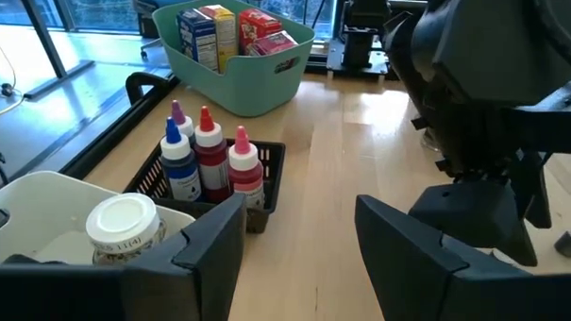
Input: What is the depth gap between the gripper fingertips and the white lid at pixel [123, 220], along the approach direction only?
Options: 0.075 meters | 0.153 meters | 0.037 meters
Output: 0.075 meters
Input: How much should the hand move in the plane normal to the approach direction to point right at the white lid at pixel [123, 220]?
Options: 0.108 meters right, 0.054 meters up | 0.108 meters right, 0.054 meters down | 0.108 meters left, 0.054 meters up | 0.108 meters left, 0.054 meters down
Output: 0.108 meters left, 0.054 meters down
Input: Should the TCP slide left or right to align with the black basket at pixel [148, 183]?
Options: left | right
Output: left
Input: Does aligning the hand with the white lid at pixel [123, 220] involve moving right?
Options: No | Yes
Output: No
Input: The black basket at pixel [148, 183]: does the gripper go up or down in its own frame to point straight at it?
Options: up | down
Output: down
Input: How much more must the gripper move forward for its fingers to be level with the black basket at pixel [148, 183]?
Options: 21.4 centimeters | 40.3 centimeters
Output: 21.4 centimeters
